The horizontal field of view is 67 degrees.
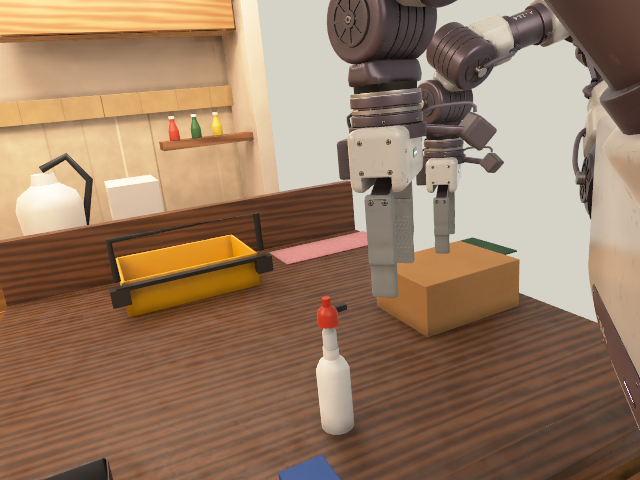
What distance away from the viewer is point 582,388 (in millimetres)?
1052

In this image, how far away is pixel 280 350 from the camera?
133.8 centimetres

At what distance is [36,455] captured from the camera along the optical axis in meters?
1.005

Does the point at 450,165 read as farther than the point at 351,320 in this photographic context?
No

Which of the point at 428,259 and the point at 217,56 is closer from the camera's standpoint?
the point at 428,259

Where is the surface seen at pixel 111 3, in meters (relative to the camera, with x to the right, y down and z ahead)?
(-1.095, -1.242, 2.549)

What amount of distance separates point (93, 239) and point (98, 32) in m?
1.277

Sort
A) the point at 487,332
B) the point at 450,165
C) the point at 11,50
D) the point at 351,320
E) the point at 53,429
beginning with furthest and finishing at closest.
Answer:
the point at 11,50, the point at 351,320, the point at 487,332, the point at 53,429, the point at 450,165

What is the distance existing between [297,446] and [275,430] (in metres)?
0.073

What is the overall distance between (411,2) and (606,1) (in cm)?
25.8

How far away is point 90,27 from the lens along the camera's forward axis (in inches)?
99.65

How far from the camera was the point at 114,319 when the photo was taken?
5.422 feet

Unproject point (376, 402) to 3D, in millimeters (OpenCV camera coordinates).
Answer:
(125, 359, 1072)

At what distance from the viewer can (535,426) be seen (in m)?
0.950

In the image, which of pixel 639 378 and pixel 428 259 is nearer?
pixel 639 378

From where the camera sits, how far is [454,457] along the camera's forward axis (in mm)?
891

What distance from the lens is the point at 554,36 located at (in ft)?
2.369

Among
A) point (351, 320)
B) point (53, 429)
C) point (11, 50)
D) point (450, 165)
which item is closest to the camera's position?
point (450, 165)

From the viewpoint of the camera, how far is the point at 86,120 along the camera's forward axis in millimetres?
2965

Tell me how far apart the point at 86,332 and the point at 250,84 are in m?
1.828

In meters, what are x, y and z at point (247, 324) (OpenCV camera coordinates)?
(-0.227, 0.264, 1.517)

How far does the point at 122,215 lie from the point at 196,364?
142.4cm

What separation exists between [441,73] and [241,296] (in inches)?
47.26
